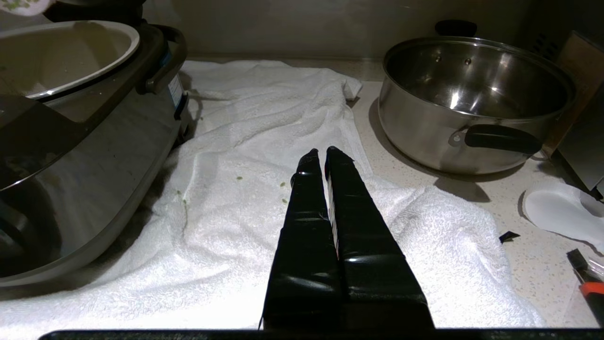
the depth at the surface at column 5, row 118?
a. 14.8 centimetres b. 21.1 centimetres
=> b.
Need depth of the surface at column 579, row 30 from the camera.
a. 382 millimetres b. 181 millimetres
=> a.
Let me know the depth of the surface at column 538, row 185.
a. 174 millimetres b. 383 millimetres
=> b.
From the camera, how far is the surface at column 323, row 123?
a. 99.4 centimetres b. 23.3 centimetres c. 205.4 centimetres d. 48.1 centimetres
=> d.
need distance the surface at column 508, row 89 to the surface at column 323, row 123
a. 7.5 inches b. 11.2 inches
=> b.
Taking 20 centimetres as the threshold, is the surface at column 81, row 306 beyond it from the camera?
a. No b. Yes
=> b.
